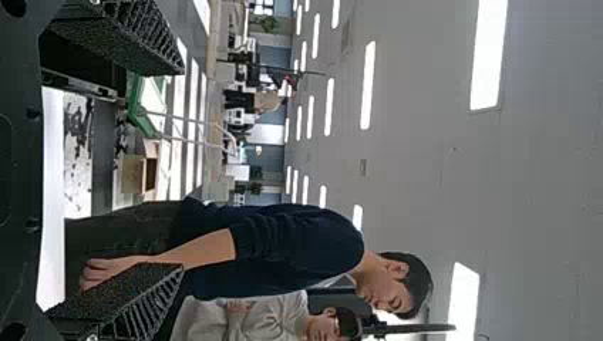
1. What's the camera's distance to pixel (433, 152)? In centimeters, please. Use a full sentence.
Seen from the camera, pixel (433, 152) lies at a depth of 284.9 centimeters.
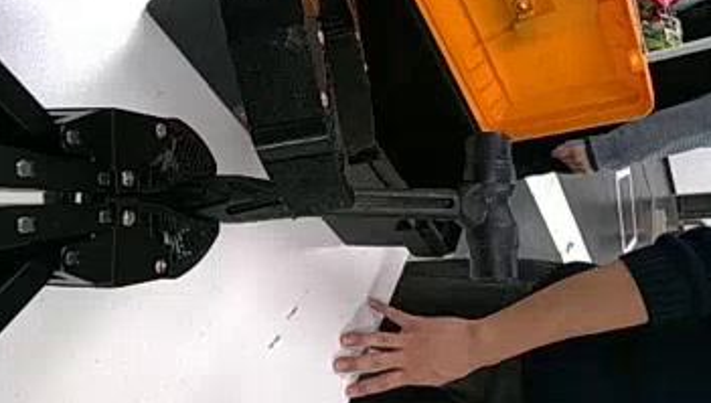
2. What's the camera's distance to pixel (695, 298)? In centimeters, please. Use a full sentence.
Seen from the camera, pixel (695, 298) lies at a depth of 48.0 centimeters.
